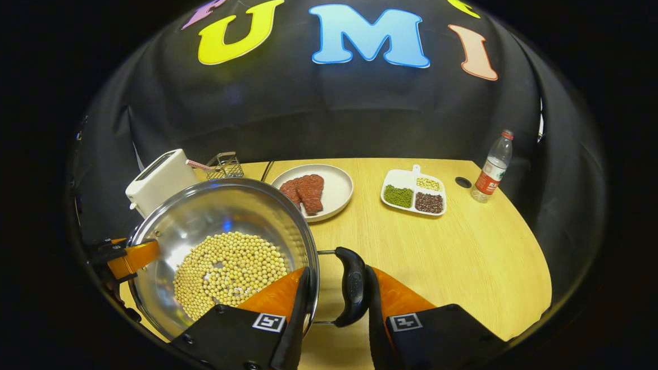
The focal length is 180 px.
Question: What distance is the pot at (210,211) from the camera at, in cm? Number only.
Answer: 22.1

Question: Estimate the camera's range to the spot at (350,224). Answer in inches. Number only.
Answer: 14.1

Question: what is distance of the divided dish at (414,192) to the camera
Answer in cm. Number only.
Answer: 40.0

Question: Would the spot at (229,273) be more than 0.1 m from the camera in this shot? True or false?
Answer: true

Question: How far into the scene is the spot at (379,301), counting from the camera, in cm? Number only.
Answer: 7.9

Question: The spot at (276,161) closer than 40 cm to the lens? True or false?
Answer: false

